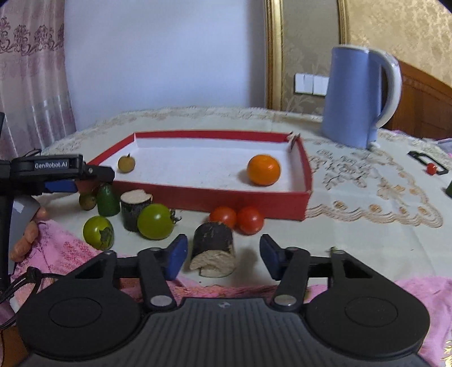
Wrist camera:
> Looking at the yellow-brown round fruit near 126,163 and the orange near 264,168, which would measure shorter in length if you took a ruler to it?
The yellow-brown round fruit
> Going by the photo, to move the blue kettle to where the yellow-brown round fruit near 126,163 is, would you go right or left?
Left
> Is the orange near 264,168 on the right-hand or left-hand side of the blue kettle in this picture?
Left
> Keeping the red tray near 190,170 where it is, which way must the orange near 264,168 be moved to reach it, right or left?
Left
